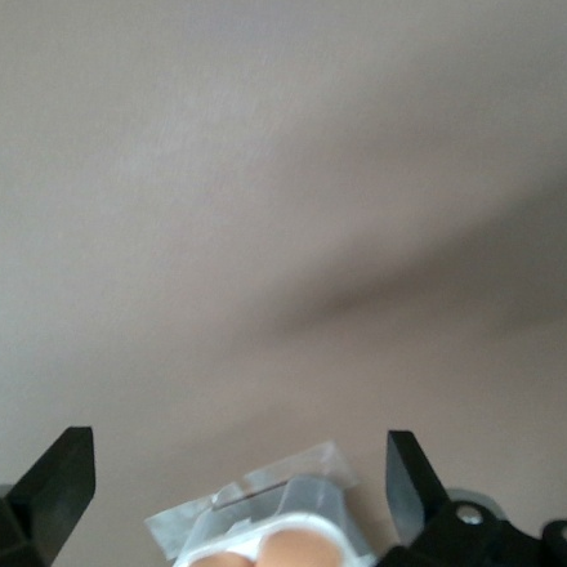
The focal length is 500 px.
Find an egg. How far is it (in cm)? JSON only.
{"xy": [295, 547], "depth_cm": 24.7}
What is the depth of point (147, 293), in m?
0.260
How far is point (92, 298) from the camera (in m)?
0.265
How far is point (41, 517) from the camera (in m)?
0.116
